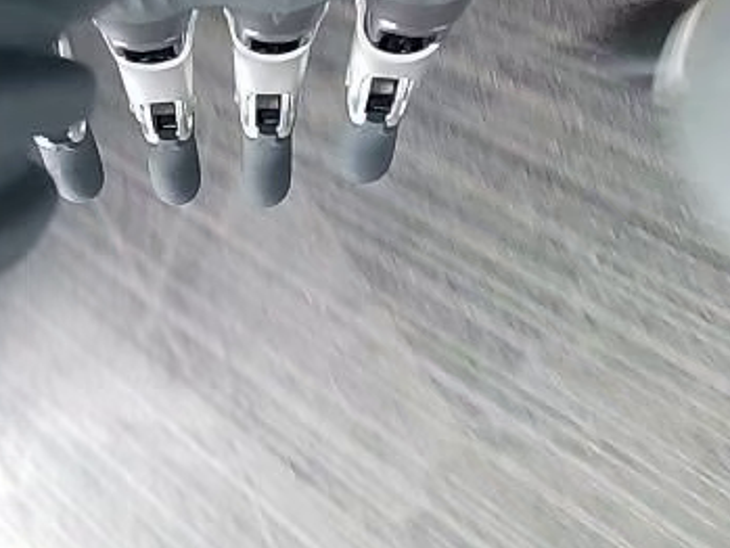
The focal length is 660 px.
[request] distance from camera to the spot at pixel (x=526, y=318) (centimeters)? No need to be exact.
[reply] About 68 cm.
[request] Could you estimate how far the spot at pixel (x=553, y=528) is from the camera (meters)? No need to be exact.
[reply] About 0.73 m.
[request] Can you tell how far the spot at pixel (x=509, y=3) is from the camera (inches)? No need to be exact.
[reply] About 23 in.
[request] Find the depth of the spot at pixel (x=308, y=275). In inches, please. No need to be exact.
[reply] About 30 in.
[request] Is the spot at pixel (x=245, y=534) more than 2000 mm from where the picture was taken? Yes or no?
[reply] No.
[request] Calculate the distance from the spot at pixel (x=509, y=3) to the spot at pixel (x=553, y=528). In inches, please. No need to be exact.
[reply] About 20 in.
